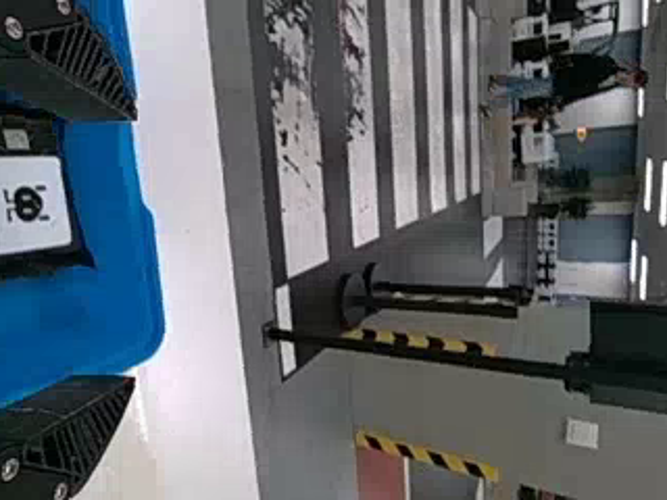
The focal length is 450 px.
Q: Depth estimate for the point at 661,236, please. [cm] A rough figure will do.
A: It's about 862 cm away.
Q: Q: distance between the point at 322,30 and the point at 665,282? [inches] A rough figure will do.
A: Somewhere around 327 in.
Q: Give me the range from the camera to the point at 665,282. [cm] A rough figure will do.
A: The depth is 808 cm.
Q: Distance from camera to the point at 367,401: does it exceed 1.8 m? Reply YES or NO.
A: YES.
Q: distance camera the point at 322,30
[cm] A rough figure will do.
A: The point at 322,30 sits about 228 cm away.
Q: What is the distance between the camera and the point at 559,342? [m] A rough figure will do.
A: 2.35 m or so.
